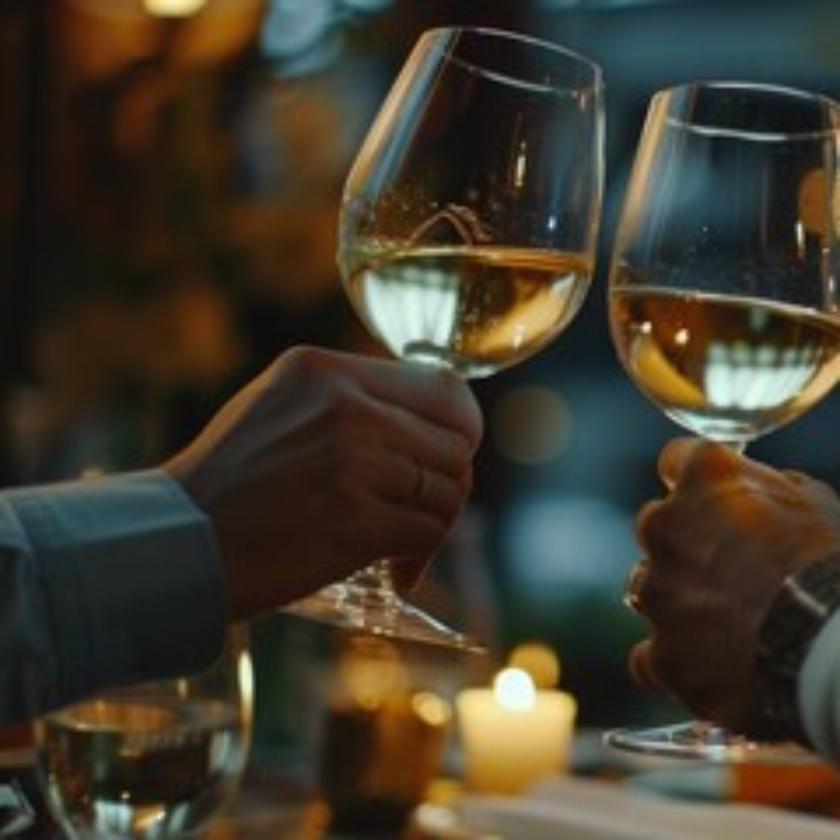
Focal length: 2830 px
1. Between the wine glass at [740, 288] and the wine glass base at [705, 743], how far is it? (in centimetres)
Somewhere around 15.2 centimeters.
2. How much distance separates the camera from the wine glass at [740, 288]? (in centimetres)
It's roughly 94.8 centimeters from the lens.
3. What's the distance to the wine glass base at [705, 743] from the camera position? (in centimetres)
Around 93.9 centimeters.
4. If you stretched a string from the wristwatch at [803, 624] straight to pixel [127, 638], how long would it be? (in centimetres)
~20.0 centimeters
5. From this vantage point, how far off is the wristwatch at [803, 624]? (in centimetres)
It's roughly 82.4 centimeters from the lens.
